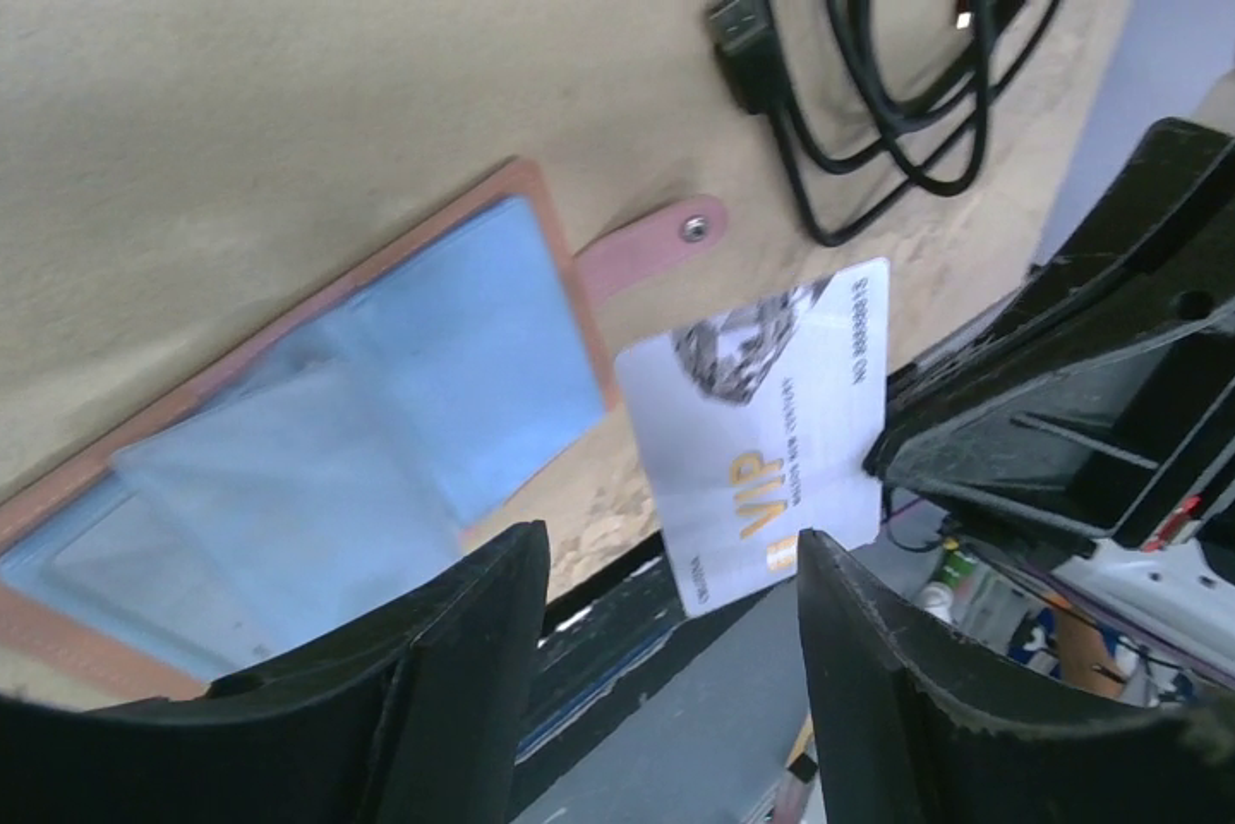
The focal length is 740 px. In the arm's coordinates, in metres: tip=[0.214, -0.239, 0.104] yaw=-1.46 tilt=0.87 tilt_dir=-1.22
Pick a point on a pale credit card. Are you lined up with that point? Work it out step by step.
Pale credit card: at (750, 387)
Where the gripper would land if it went straight down: (412, 364)
Error right in the image ≈ 0.016 m
Error up in the image ≈ 0.030 m (measured parallel to the ground, though from here the point appears below the landing spot)
Image right, in the arm's axes = (cos(yaw), sin(yaw)) = (cos(-1.46), sin(-1.46)) = (0.111, -0.994)
Image up, in the arm's axes = (-sin(yaw), cos(yaw)) = (0.994, 0.111)
Move = error right * image right + error up * image up = 0.016 * (0.111, -0.994) + 0.030 * (0.994, 0.111) = (0.032, -0.013) m
New position = tip + move = (0.214, -0.239) + (0.032, -0.013) = (0.246, -0.252) m
Distance to move = sqrt(0.032^2 + (-0.013)^2) = 0.035 m
Lined up (within 0.02 m)? 0.035 >= 0.02, so no
